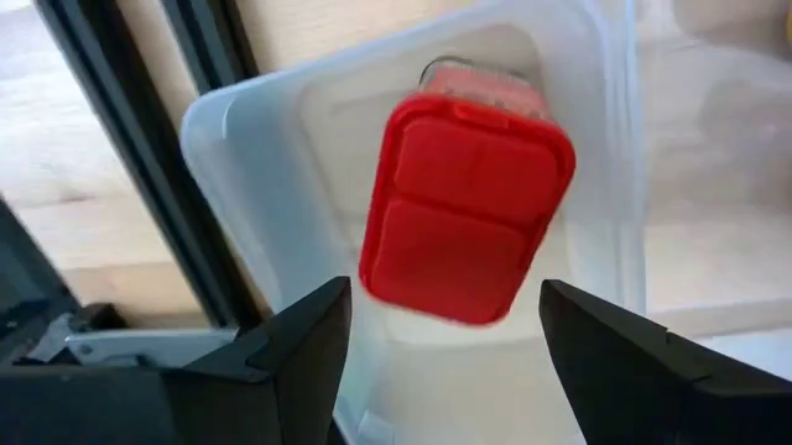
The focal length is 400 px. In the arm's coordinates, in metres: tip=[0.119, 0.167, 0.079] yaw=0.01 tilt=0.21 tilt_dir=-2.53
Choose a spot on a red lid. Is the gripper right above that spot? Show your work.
Red lid: at (463, 209)
Spot straight below the gripper: (439, 280)
Error right in the image ≈ 0.006 m
Error up in the image ≈ 0.024 m
Image right, in the arm's axes = (cos(yaw), sin(yaw)) = (cos(0.01), sin(0.01)) = (1.000, 0.010)
Image up, in the arm's axes = (-sin(yaw), cos(yaw)) = (-0.010, 1.000)
Move = error right * image right + error up * image up = 0.006 * (1.000, 0.010) + 0.024 * (-0.010, 1.000) = (0.006, 0.024) m
Goal = tip + move = (0.119, 0.167) + (0.006, 0.024) = (0.125, 0.191) m
Distance to move = sqrt(0.006^2 + 0.024^2) = 0.025 m
Lined up (within 0.02 m)? 0.025 >= 0.02, so no
